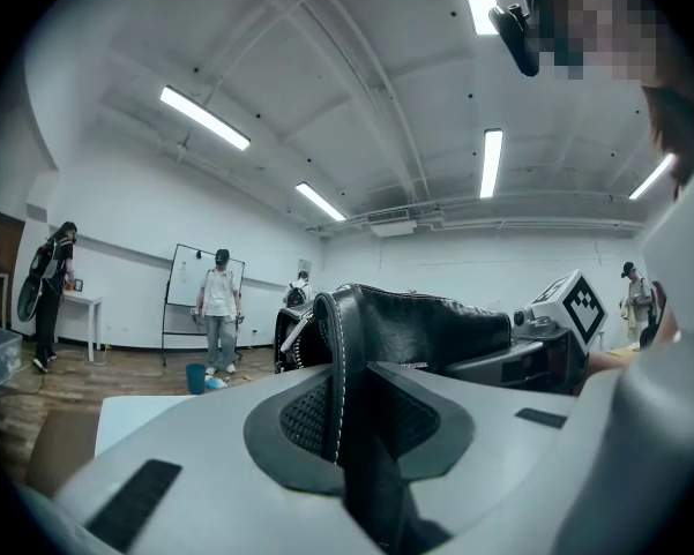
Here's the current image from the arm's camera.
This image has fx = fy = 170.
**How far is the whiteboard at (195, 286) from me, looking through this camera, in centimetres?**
225.8

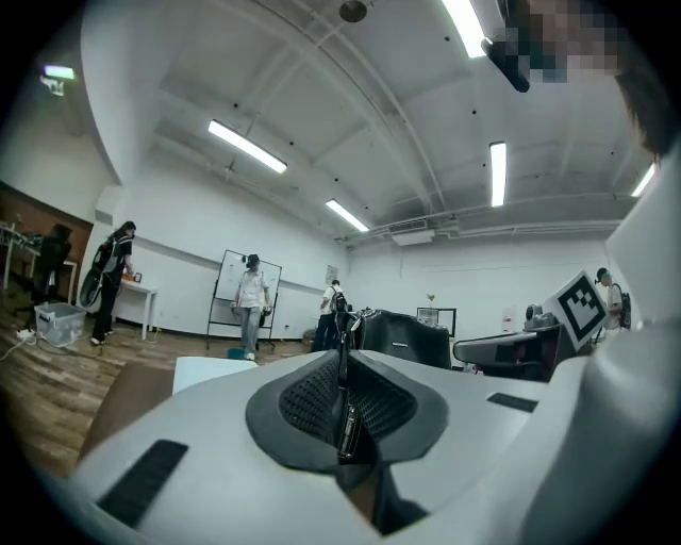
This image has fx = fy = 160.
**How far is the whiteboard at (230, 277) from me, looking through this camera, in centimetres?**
260.3

